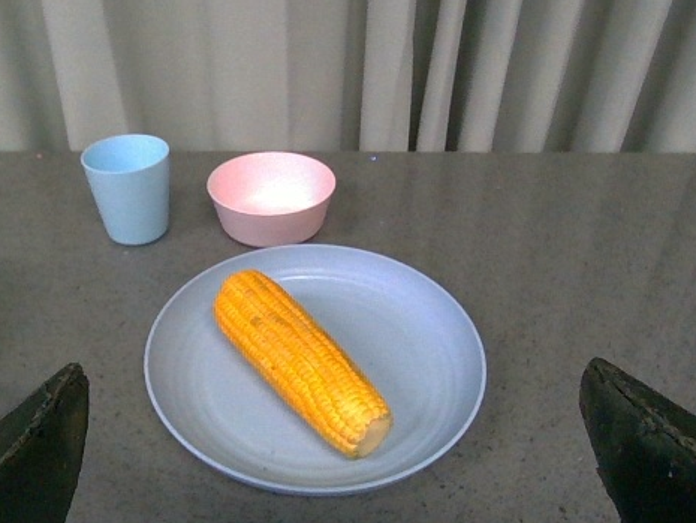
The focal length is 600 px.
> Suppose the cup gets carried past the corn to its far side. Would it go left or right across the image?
right
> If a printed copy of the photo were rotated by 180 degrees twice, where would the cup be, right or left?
left
